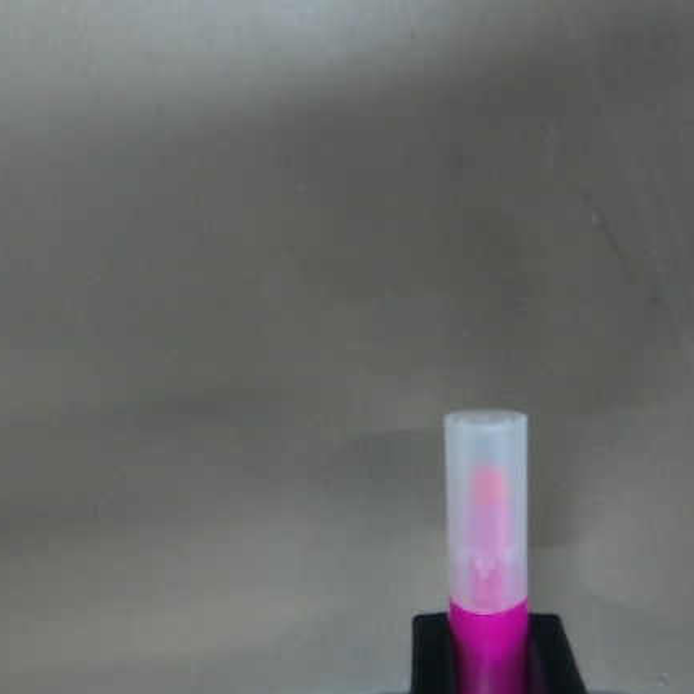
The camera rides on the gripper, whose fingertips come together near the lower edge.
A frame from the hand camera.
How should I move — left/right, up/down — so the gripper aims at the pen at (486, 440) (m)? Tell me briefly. The offset is 0.001 meters left and 0.050 meters up.
